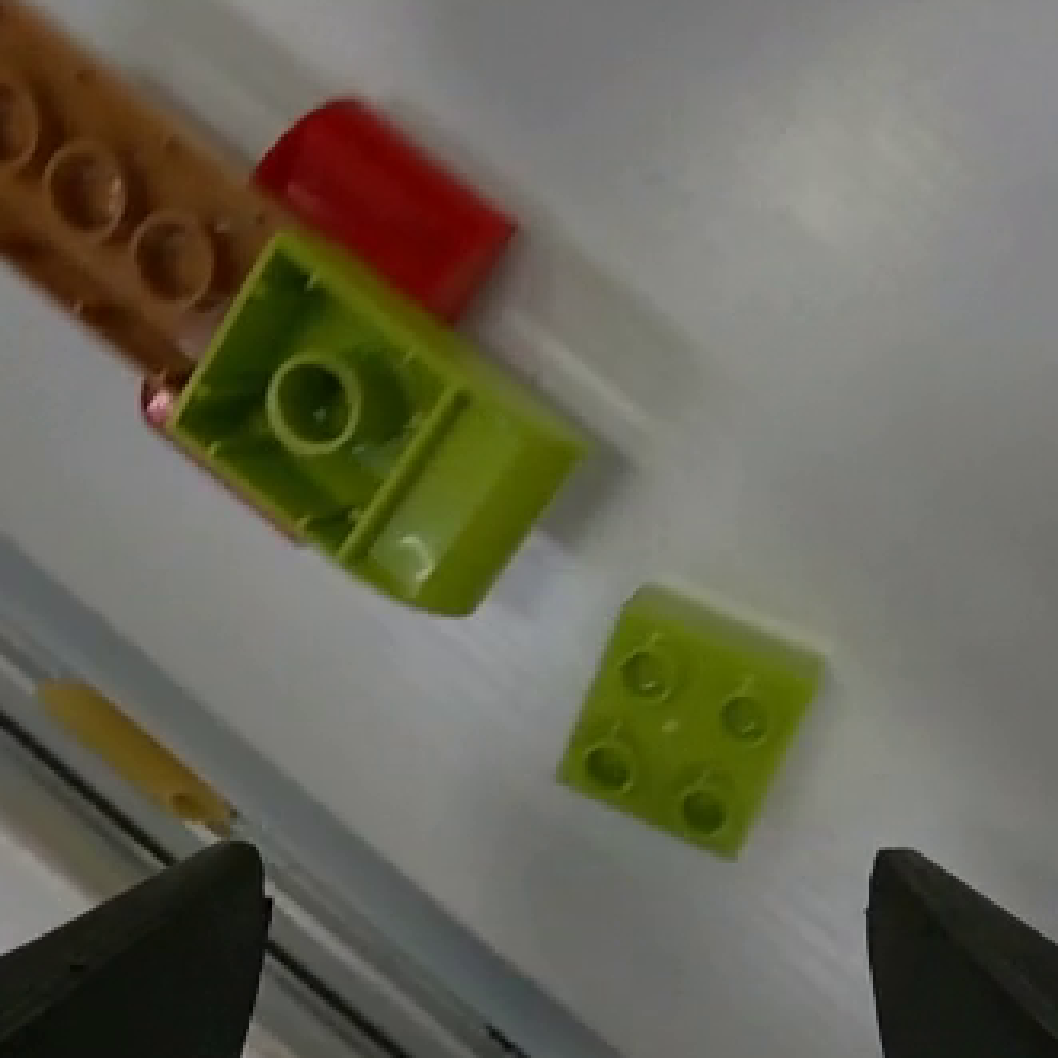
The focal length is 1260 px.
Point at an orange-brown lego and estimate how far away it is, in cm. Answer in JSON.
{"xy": [94, 193], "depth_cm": 17.9}
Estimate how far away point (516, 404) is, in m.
0.168
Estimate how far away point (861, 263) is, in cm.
18.5
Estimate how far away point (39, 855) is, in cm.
24.2
